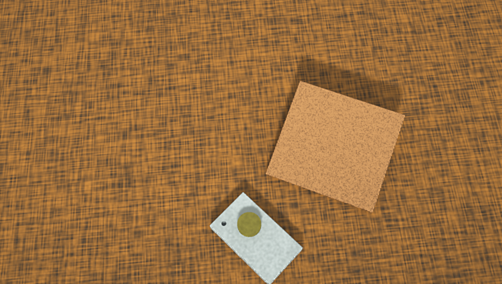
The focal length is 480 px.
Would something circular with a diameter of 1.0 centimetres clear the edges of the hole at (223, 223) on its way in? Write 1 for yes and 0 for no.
0
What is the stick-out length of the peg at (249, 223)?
0.7 centimetres.
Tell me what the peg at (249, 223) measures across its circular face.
3.0 centimetres.
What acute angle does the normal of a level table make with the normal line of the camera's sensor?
22 deg.
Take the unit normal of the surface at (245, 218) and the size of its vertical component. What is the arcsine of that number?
90 deg.
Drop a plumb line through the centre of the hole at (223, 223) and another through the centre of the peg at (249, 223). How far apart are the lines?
3.2 centimetres.
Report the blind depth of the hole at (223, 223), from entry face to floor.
1.0 centimetres.
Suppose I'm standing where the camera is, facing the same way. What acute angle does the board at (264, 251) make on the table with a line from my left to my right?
44 deg.
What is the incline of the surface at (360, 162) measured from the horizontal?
12 deg.
